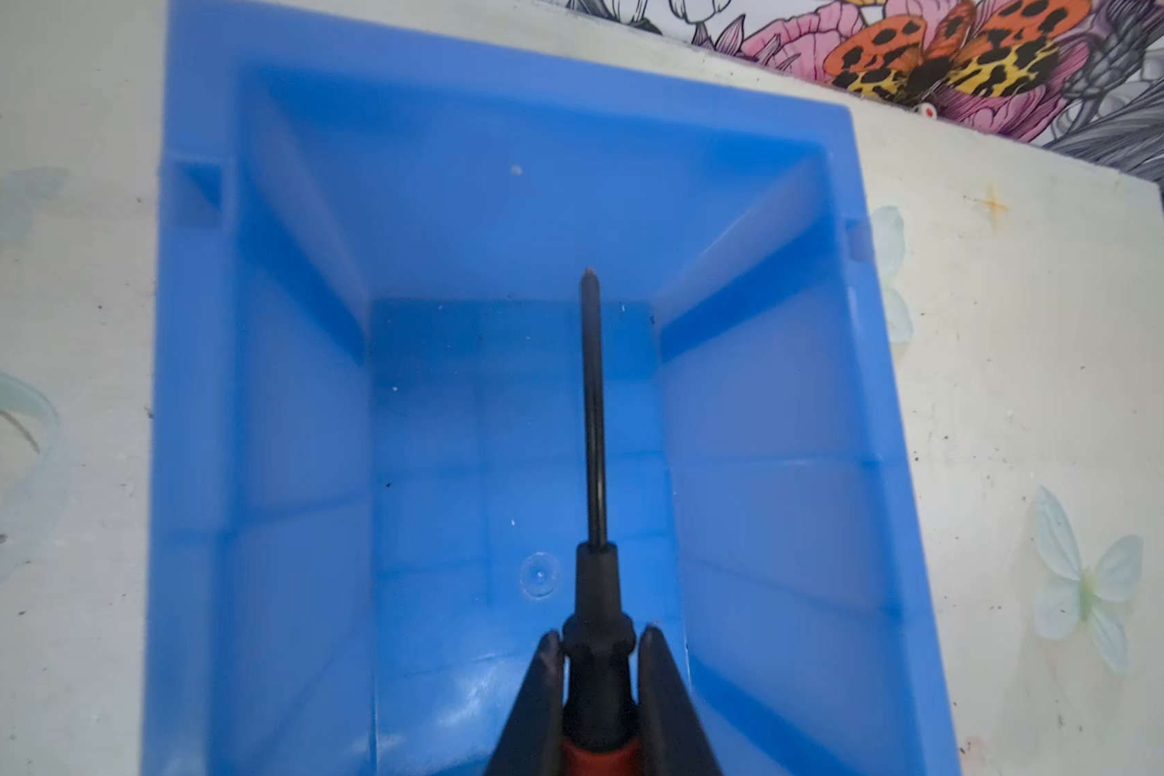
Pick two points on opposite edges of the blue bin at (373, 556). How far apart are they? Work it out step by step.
True span: about 15.4 cm
Edge pixels: (155, 412), (898, 412)
Span in the image = 898 - 155 = 743 px
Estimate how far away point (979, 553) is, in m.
0.271
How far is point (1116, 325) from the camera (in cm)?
34.8
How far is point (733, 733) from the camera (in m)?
0.168
